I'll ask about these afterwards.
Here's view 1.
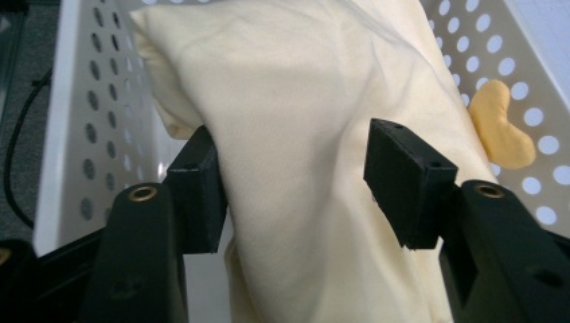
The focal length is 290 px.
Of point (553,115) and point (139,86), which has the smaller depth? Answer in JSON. {"value": "point (553,115)"}
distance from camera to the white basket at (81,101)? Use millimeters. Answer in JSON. {"value_mm": 108}
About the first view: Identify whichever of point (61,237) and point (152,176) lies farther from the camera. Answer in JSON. {"value": "point (152,176)"}
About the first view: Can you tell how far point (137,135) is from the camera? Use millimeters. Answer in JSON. {"value_mm": 160}
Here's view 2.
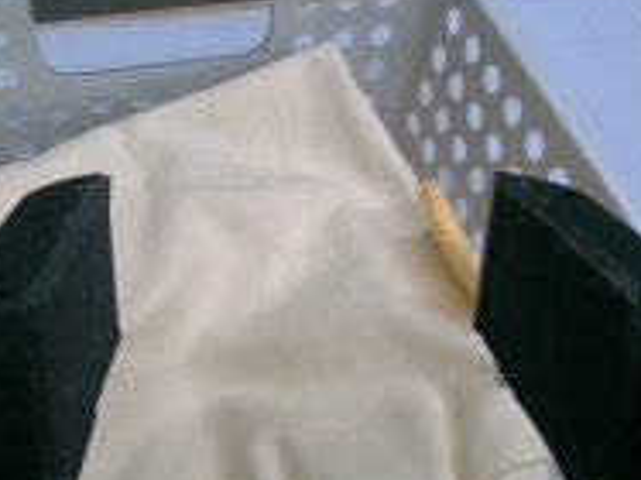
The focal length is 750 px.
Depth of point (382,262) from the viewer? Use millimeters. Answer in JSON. {"value_mm": 221}
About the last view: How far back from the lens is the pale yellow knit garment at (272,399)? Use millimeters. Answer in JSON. {"value_mm": 200}
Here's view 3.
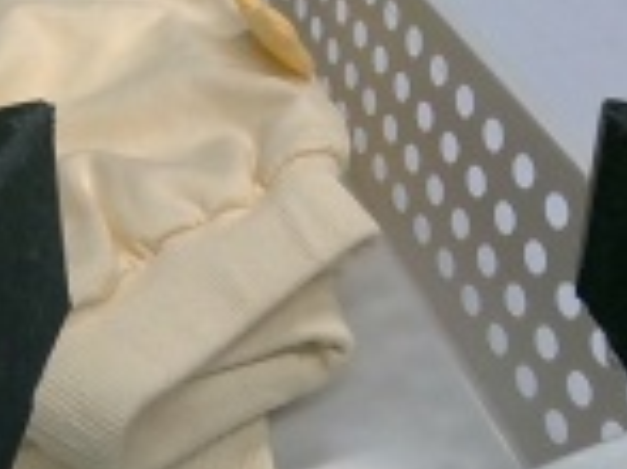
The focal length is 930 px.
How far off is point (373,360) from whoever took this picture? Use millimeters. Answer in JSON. {"value_mm": 270}
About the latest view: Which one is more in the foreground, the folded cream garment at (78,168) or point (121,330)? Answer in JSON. {"value": "point (121,330)"}
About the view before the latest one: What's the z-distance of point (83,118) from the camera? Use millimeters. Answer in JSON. {"value_mm": 257}
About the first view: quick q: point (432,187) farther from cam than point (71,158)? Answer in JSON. {"value": false}
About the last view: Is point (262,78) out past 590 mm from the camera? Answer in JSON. {"value": false}
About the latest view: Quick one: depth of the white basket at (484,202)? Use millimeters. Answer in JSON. {"value_mm": 250}
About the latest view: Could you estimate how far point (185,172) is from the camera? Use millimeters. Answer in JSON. {"value_mm": 238}
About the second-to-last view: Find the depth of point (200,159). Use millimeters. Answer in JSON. {"value_mm": 241}
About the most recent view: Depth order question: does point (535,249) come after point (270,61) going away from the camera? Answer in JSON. {"value": false}
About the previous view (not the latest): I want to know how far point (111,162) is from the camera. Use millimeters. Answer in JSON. {"value_mm": 238}
